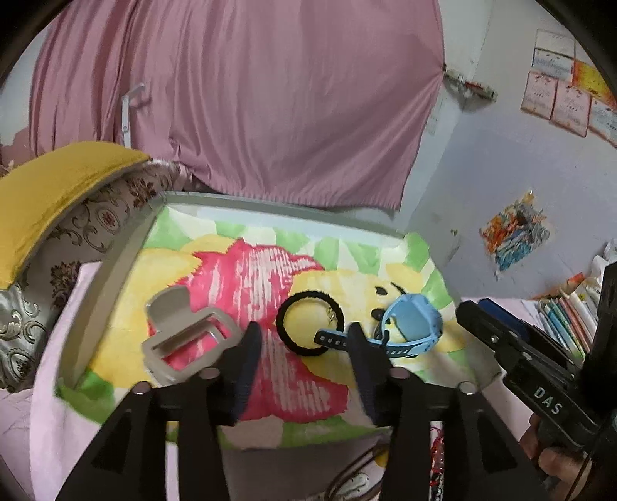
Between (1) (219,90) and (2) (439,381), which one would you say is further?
(1) (219,90)

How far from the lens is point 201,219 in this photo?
0.262m

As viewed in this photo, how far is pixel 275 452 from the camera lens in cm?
11.1

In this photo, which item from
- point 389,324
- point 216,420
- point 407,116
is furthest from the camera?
point 407,116

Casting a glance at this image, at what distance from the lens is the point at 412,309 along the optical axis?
0.628ft

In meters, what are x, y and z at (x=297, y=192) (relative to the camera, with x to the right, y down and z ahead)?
(-0.040, -0.406, 1.215)

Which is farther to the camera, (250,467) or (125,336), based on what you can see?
(125,336)

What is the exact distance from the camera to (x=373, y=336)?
0.635 feet

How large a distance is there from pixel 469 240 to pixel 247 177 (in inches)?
47.06

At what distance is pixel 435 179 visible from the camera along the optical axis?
1247 mm

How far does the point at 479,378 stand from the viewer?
0.174m

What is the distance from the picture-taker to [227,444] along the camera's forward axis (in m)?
0.089

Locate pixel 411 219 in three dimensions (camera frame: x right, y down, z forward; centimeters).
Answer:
(71.9, -33.4, 146.5)

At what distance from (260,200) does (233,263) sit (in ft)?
0.319

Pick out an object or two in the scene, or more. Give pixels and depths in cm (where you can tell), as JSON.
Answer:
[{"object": "yellow cushion", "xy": [50, 197]}, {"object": "light blue watch", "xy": [412, 319], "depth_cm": 19.0}, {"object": "pink curtain", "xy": [251, 96], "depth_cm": 84.9}, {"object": "tray", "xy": [115, 269], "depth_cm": 15.0}, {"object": "black hair tie", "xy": [308, 323]}]

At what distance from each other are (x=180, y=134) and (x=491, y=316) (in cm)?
128.7

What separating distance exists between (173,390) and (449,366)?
0.764 ft

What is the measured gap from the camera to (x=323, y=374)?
0.525ft
